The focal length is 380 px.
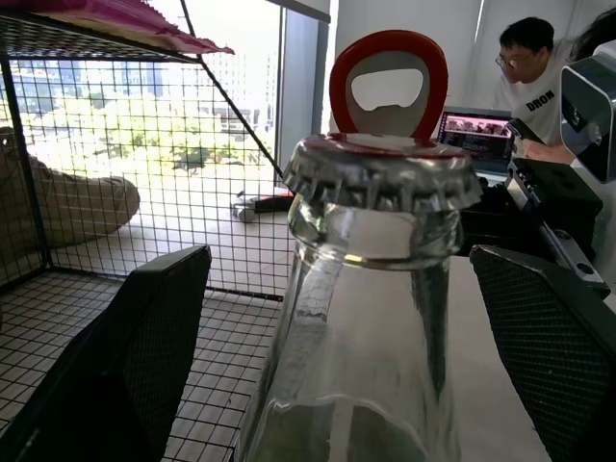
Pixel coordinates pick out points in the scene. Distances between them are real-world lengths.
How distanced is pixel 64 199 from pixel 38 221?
4.5cm

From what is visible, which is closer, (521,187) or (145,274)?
(145,274)

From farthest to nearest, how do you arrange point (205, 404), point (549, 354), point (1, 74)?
point (1, 74)
point (205, 404)
point (549, 354)

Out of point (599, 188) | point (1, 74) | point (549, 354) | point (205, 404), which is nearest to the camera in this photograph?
point (549, 354)

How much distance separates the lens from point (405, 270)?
0.082 m

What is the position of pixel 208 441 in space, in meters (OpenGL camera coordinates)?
(-0.055, -0.115, -0.205)

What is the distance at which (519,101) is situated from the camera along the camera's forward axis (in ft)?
4.522

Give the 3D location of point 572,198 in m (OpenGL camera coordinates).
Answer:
(0.112, 0.013, -0.161)

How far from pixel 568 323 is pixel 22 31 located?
24.8cm

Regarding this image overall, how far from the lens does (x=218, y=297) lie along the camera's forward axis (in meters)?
0.353

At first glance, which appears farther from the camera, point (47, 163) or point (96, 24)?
point (47, 163)

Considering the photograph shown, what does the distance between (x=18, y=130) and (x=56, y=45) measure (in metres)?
0.162

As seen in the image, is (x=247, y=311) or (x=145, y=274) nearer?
(x=145, y=274)

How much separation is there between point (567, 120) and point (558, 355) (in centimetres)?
15.4

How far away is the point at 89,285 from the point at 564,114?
39.1 centimetres

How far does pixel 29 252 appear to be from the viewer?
0.376 meters

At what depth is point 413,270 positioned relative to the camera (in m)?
0.083

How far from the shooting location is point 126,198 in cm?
50.0

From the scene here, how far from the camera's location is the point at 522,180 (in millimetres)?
184

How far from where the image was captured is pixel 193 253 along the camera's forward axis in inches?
3.54

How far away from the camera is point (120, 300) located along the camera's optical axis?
0.217 ft

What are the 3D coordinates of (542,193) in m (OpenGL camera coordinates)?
(0.104, 0.016, -0.168)

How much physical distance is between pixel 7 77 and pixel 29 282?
0.188m
